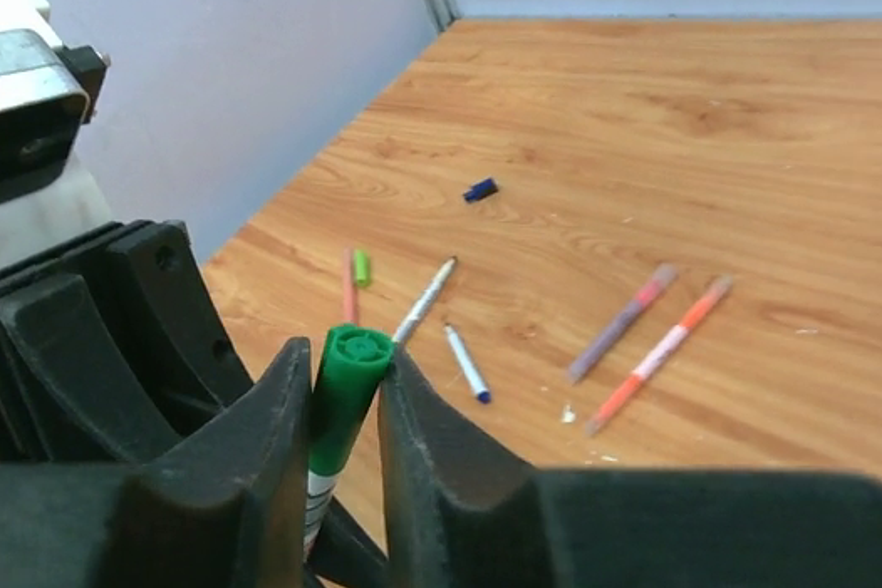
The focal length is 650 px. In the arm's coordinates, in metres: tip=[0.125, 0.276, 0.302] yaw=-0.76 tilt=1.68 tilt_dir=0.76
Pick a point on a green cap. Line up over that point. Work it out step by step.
Green cap: at (354, 361)
Spot straight below the gripper: below the image
Gap right in the image ~ 0.015 m
Gap up in the image ~ -0.019 m (measured in the arm's xy plane; from this camera angle, the point appears above the landing spot)
Image right, in the arm's axes = (cos(yaw), sin(yaw)) = (cos(-0.76), sin(-0.76)) = (0.725, -0.689)
Image up, in the arm's axes = (-sin(yaw), cos(yaw)) = (0.689, 0.725)
Move = gap right * image right + gap up * image up = 0.015 * (0.725, -0.689) + (-0.019) * (0.689, 0.725) = (-0.002, -0.024) m
Target = tip + move = (0.125, 0.276) + (-0.002, -0.024) = (0.123, 0.252) m
Distance to move = sqrt((-0.002)**2 + (-0.024)**2) = 0.024 m
Lined up before moving (within 0.02 m)? 0.024 >= 0.02, so no
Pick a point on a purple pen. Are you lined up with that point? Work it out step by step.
Purple pen: at (664, 273)
Spot straight below the gripper: below the image
Gap right in the image ~ 0.132 m
Gap up in the image ~ 0.258 m
Image right, in the arm's axes = (cos(yaw), sin(yaw)) = (cos(-0.76), sin(-0.76)) = (0.725, -0.689)
Image up, in the arm's axes = (-sin(yaw), cos(yaw)) = (0.689, 0.725)
Move = gap right * image right + gap up * image up = 0.132 * (0.725, -0.689) + 0.258 * (0.689, 0.725) = (0.273, 0.096) m
Target = tip + move = (0.125, 0.276) + (0.273, 0.096) = (0.398, 0.372) m
Distance to move = sqrt(0.273**2 + 0.096**2) = 0.289 m
Lined up (within 0.02 m)? 0.289 >= 0.02, so no
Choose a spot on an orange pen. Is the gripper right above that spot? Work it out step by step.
Orange pen: at (723, 282)
Spot straight below the gripper: below the image
Gap right in the image ~ 0.166 m
Gap up in the image ~ 0.238 m
Image right, in the arm's axes = (cos(yaw), sin(yaw)) = (cos(-0.76), sin(-0.76)) = (0.725, -0.689)
Image up, in the arm's axes = (-sin(yaw), cos(yaw)) = (0.689, 0.725)
Move = gap right * image right + gap up * image up = 0.166 * (0.725, -0.689) + 0.238 * (0.689, 0.725) = (0.284, 0.058) m
Target = tip + move = (0.125, 0.276) + (0.284, 0.058) = (0.409, 0.334) m
Distance to move = sqrt(0.284**2 + 0.058**2) = 0.290 m
Lined up (within 0.02 m)? 0.290 >= 0.02, so no
